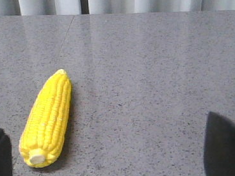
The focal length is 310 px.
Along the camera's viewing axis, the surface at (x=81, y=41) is 64.4 cm out.
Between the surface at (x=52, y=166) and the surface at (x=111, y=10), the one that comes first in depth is the surface at (x=52, y=166).
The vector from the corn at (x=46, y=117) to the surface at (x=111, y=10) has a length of 48.4 cm.
